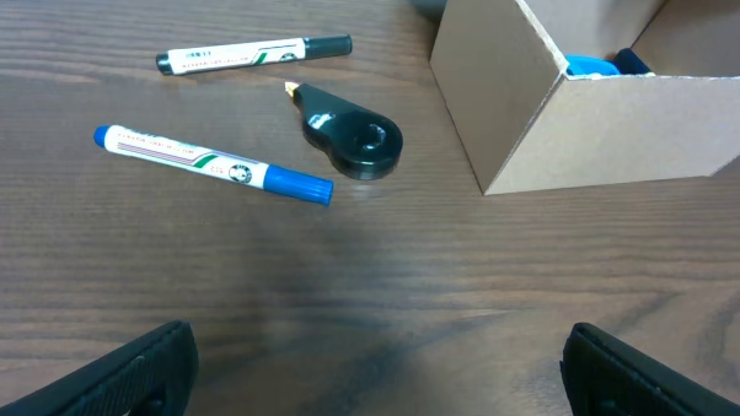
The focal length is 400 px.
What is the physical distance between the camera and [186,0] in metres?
0.330

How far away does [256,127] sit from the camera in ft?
0.866

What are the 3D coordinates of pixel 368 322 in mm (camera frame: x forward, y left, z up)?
(205, 1, -58)

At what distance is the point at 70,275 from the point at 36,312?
2.0 centimetres

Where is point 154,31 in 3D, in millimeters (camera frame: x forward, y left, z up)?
(303, 165, 135)

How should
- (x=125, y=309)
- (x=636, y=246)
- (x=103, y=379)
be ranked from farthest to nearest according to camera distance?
(x=636, y=246)
(x=125, y=309)
(x=103, y=379)

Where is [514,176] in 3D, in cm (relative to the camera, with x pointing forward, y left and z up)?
(24.4, -8.9, 2.0)

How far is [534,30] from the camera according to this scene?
0.192m

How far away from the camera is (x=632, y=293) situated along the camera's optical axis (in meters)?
0.233

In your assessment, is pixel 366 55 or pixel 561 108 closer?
pixel 561 108

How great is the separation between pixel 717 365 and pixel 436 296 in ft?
0.523

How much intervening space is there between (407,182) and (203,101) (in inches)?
5.86

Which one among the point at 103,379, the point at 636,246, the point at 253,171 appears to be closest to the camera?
the point at 103,379

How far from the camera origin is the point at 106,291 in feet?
0.643

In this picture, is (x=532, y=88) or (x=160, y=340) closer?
(x=160, y=340)

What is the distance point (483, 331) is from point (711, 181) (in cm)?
23.3

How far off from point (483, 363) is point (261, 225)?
140 mm

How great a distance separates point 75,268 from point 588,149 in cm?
28.4

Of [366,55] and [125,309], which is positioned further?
[366,55]

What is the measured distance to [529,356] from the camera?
0.205 meters

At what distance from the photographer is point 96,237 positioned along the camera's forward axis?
21.0cm

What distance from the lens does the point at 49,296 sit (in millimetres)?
191

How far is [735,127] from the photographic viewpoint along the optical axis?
0.242 metres
